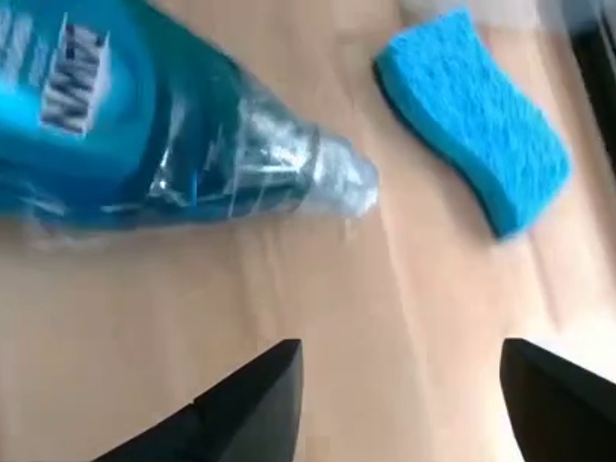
**How far ahead of the fingertips is the bottle at pixel (68, 123), measured along the gripper's pointing direction?**
2.5 cm

**How far ahead of the fingertips, along the gripper's axis, is the sponge at pixel (477, 99)?**
14.9 cm

**Report the bottle at pixel (68, 123)'s offset above or below the gripper's aim line in the gripper frame.**
4.9 cm up

**Does the ray from the fingers go within 3.1 cm of the sponge at pixel (477, 99)? (Y/N)**
N

**With respect to the gripper, is the bottle at pixel (68, 123) located on the left or on the right?**
Left

